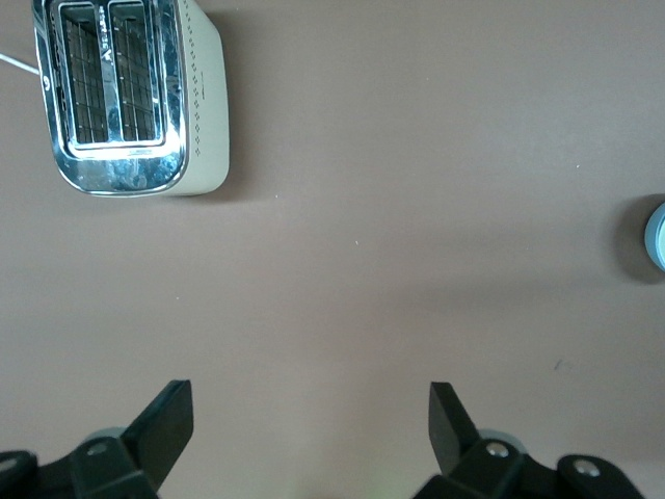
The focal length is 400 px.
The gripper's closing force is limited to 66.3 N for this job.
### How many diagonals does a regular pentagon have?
A regular pentagon has five diagonals.

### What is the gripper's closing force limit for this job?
The closing force limit is 66.3 N.

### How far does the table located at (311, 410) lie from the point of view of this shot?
65.5 cm

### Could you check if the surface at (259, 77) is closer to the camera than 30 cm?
No

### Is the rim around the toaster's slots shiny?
Yes, it is shiny.

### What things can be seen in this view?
A toaster with a white cord, part of a round blue object, two black gripper fingers and a plain greyish surface are in view.

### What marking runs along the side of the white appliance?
A row of small diamond-like marks

